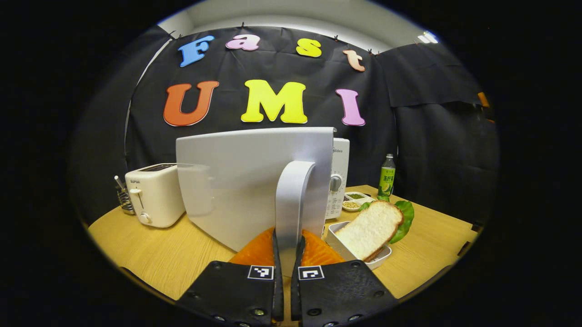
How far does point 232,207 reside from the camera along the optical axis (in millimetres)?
169

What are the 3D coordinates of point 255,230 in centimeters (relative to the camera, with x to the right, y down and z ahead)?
(-4.1, 8.9, 15.8)

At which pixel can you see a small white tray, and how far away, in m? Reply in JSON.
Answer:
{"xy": [338, 234], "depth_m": 0.240}

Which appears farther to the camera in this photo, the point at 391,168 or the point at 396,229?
the point at 391,168

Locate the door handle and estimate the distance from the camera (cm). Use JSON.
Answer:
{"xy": [291, 204], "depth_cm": 10.2}

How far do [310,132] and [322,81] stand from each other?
0.85 metres

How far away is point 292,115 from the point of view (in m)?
0.72

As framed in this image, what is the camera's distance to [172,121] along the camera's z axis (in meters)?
0.53

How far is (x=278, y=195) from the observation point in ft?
0.34

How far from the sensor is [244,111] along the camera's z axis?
0.66 metres

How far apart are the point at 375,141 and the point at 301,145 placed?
91.3 centimetres

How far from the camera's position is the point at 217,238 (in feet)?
0.71

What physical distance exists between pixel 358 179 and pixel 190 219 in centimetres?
87.2

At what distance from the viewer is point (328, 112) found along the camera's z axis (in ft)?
2.48

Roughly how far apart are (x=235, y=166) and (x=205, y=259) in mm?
214

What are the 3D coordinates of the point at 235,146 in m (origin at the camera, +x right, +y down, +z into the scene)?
(-0.059, -0.025, 0.151)

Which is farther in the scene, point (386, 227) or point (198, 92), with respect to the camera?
point (198, 92)

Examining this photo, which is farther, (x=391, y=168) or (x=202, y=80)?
(x=202, y=80)

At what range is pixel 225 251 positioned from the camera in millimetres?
215

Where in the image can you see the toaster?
(152, 200)
